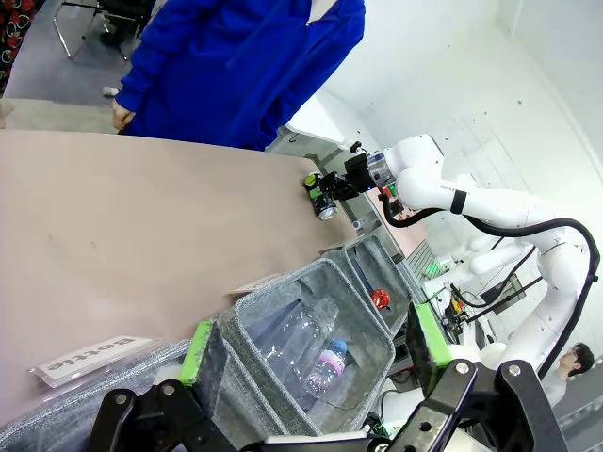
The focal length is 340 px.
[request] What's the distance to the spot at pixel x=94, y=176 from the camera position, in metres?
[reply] 0.417 metres
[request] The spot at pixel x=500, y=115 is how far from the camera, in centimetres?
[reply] 272.3 centimetres
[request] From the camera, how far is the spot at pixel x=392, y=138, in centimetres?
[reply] 337.7 centimetres
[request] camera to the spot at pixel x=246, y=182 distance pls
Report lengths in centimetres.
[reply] 72.5 centimetres
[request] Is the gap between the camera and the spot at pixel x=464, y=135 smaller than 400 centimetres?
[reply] Yes
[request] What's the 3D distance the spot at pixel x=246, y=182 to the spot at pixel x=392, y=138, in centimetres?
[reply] 297.9 centimetres
